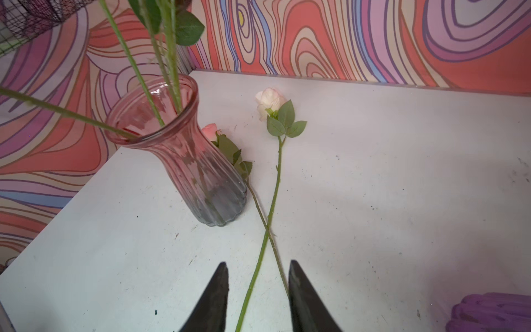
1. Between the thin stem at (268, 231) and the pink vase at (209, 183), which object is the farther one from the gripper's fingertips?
thin stem
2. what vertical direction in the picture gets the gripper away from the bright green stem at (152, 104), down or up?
down
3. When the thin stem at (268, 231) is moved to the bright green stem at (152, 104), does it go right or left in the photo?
left
